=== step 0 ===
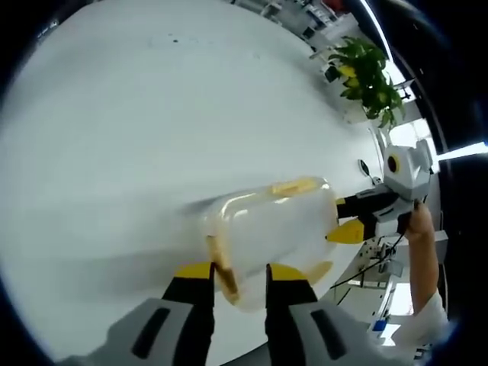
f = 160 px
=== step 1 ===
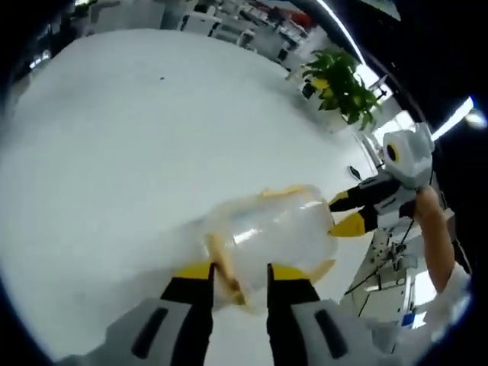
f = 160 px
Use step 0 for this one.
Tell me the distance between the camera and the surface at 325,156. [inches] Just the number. 13.9
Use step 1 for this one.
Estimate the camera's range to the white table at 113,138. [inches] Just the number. 6.6
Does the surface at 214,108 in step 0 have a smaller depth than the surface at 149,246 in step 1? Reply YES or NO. NO.
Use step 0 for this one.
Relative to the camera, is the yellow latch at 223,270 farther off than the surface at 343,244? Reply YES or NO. NO.
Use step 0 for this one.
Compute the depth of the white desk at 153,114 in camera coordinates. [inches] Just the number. 6.4
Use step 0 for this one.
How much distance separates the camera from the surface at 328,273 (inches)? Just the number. 11.8
